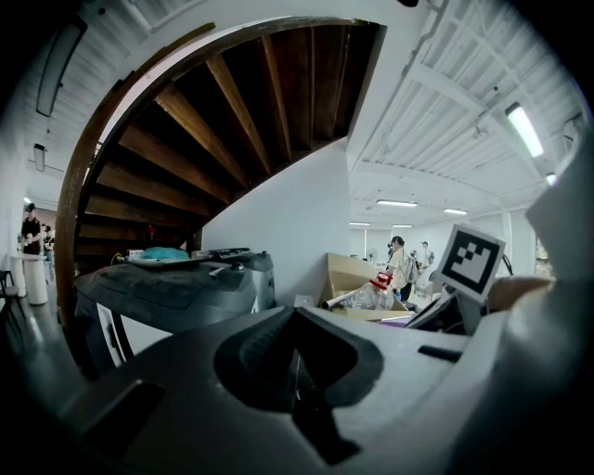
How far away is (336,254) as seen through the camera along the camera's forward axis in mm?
1442

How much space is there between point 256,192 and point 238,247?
2.118 ft

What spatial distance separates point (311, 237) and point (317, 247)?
129 millimetres

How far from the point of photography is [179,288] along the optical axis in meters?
0.254

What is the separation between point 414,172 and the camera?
2.007 m

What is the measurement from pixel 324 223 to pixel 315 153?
2.722 ft

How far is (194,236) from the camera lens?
1.500 metres

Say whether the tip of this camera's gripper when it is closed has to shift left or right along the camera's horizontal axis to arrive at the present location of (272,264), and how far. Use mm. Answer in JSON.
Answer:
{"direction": "left", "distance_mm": 208}

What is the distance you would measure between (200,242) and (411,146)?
10.491 ft

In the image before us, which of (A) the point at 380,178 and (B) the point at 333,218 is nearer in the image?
(B) the point at 333,218

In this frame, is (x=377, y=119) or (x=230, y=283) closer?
(x=230, y=283)

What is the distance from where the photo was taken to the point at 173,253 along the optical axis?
485mm

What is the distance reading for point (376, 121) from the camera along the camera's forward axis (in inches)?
40.07

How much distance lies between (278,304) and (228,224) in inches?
41.47

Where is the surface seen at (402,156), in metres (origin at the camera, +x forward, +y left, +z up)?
(1.729, -1.713, 1.315)

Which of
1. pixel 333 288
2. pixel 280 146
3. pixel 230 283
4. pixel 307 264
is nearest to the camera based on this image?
pixel 230 283

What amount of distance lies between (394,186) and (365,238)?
3056mm

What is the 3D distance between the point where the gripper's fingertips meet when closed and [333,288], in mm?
889

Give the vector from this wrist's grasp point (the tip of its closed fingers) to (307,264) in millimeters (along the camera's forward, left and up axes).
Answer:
(1355, -123, -230)

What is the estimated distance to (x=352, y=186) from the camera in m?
3.015

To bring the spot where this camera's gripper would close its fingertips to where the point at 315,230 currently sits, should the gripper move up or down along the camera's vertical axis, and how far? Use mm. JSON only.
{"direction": "up", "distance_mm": 136}

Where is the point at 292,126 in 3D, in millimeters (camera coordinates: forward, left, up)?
(1061, 22, 1004)

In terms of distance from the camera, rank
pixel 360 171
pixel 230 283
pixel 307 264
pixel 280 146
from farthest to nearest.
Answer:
pixel 360 171, pixel 307 264, pixel 280 146, pixel 230 283

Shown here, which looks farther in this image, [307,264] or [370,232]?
[370,232]

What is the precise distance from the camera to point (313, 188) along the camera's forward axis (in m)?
1.477

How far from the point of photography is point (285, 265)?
1470 mm

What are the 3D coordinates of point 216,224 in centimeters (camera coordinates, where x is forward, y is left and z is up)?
(151.6, 92.2, 16.7)
